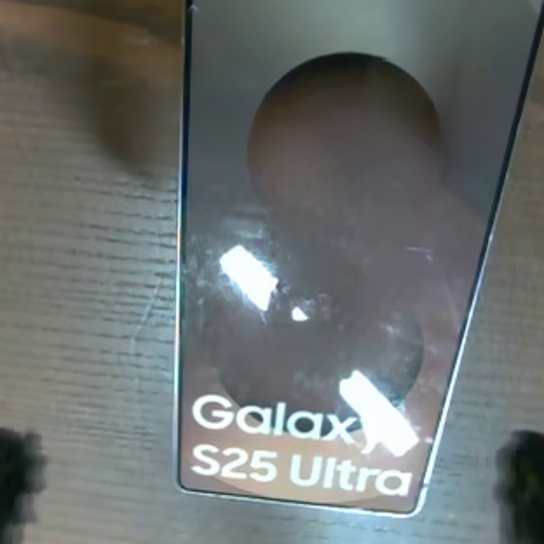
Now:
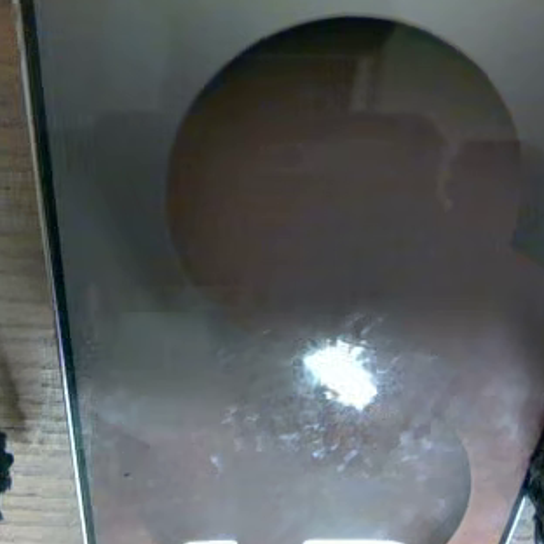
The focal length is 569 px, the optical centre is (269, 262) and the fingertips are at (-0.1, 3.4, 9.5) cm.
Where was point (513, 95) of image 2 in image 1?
[437, 99]
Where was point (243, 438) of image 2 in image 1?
[281, 302]
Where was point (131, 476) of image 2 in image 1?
[210, 328]
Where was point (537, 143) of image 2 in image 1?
[452, 128]
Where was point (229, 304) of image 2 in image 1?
[278, 214]
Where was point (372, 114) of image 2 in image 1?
[359, 106]
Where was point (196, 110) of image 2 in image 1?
[267, 100]
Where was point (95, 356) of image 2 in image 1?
[197, 239]
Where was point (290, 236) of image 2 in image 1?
[313, 177]
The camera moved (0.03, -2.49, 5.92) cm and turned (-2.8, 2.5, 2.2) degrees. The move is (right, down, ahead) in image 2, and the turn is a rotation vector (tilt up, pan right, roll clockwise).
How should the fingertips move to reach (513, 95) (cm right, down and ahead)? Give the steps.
Same point in image 1: (437, 99)
Lens distortion: small
Corrected for the turn = (437, 99) rotated by (2.8, -2.5, -2.2) degrees = (406, 65)
Shift in x = 406 − 513 = -107 px
Pixels from centre = 406 − 269 = 137 px
Depth = (focal length × move right − pixels from centre × move ahead) ÷ shift = (569 × 0.03 − 137 × 5.92) ÷ (-107) = (17.07 − 811.04) ÷ (-107) = -793.97 ÷ (-107) = 7.4 cm
Right of the camera = (x − centre x) × depth ÷ focal length = (513 − 269) × 7.4 ÷ 569 = 3.2 cm
Down from the camera = (y − centre y) × depth ÷ focal length = (95 − 262) × 7.4 ÷ 569 = -2.2 cm
From the fingertips = (right, down, depth) − fingertips = (3.2, -2.2, 7.4) − (-0.1, 3.4, 9.5) = (3.3, -5.6, -2.1) cm
If I closed now, would that point be between the fingertips? no
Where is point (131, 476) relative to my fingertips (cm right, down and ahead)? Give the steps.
Same point in image 1: (210, 328)
Lens distortion: small
Corrected for the turn = (210, 328) rotated by (2.8, -2.5, -2.2) degrees = (187, 303)
Shift in y = 303 − 476 = -173 px
Pixels from centre = 303 − 262 = 41 px
Depth = (focal length × move down − pixels from centre × move ahead) ÷ shift = (569 × (-2.49) − 41 × 5.92) ÷ (-173) = (-1416.81 − 242.72) ÷ (-173) = -1659.53 ÷ (-173) = 9.6 cm
Right of the camera = (x − centre x) × depth ÷ focal length = (131 − 269) × 9.6 ÷ 569 = -2.3 cm
Down from the camera = (y − centre y) × depth ÷ focal length = (476 − 262) × 9.6 ÷ 569 = 3.6 cm
From the fingertips = (right, down, depth) − fingertips = (-2.3, 3.6, 9.6) − (-0.1, 3.4, 9.5) = (-2.2, 0.2, 0.1) cm
If I closed now, would that point be between the fingertips? maybe
